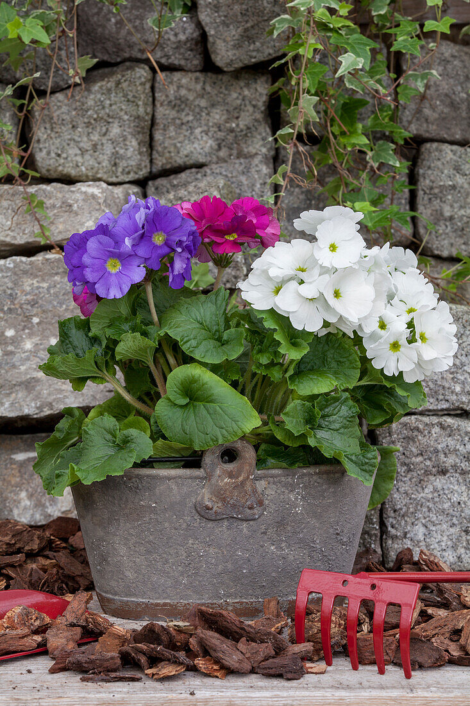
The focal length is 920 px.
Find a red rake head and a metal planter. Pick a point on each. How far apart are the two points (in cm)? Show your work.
Red rake head: pixel (354, 599), depth ≈ 74.9 cm
Metal planter: pixel (216, 531), depth ≈ 82.1 cm
Difference across the image ≈ 12.1 cm
Depth difference = 82.1 − 74.9 = 7.2 cm
Total distance = √(difference across the image² + depth difference²) = √(12.1² + 7.2²) = 14.1 cm
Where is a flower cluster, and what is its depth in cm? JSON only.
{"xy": [355, 293], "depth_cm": 81.4}
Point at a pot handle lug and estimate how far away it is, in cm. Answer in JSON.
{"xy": [230, 482], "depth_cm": 81.5}
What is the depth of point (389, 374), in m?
0.84
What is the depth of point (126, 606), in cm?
84.3
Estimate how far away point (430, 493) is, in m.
1.08
